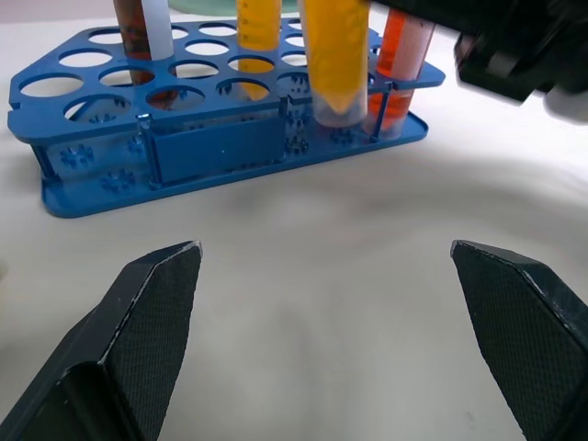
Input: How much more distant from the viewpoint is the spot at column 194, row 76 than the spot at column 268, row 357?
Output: 9.2 centimetres.
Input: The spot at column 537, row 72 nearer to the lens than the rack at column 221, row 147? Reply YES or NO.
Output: YES.
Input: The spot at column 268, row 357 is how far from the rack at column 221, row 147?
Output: 11.0 centimetres.
